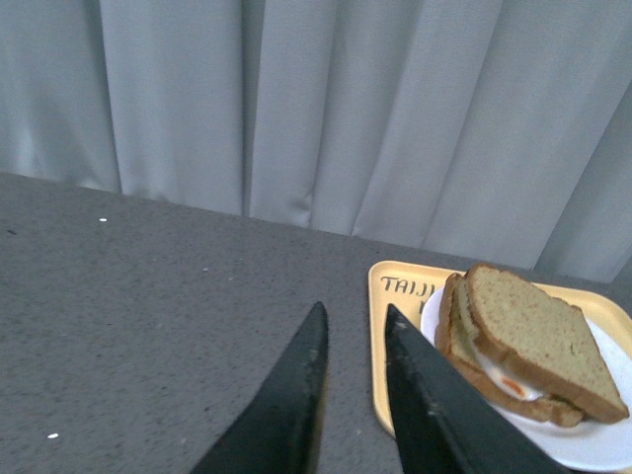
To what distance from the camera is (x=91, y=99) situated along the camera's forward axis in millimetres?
485

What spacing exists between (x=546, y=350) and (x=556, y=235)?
27.0cm

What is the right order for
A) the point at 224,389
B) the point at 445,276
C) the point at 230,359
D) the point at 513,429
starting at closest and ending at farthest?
the point at 513,429 < the point at 224,389 < the point at 230,359 < the point at 445,276

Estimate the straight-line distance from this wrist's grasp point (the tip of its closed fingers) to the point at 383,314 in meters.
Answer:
0.327

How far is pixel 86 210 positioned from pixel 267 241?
0.237m

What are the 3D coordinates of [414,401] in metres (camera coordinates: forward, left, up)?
(0.075, -0.019, -0.030)

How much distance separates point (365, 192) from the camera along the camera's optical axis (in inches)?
19.37

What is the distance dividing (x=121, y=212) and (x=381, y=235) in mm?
343

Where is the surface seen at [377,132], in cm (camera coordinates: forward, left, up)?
(45.4, -7.2, 12.7)

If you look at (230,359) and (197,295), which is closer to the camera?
(230,359)

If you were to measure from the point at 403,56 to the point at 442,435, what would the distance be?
0.411m

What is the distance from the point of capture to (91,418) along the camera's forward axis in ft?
0.945

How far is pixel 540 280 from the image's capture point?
0.514 metres

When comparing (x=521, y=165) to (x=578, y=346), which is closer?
(x=578, y=346)

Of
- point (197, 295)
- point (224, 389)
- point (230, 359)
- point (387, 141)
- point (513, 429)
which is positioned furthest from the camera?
point (387, 141)

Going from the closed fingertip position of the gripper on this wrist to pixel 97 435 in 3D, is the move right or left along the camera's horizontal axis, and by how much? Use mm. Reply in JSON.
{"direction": "left", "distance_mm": 166}

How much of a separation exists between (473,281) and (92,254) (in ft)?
1.308

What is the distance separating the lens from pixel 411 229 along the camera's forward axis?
519mm

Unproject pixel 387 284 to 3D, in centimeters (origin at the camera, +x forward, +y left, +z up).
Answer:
(46.0, -8.4, -4.9)

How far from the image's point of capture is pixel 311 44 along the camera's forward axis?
403 mm

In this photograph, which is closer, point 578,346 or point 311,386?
point 311,386

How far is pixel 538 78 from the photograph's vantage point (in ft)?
1.311

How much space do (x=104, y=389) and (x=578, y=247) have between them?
569mm

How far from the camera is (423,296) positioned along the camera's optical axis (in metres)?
0.451

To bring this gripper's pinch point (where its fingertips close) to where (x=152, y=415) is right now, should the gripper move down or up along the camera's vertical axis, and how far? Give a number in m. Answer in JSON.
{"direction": "down", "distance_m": 0.112}

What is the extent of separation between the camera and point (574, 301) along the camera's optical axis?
0.484m

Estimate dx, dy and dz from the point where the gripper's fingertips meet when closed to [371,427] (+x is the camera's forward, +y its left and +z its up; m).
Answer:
(0.212, -0.035, -0.129)
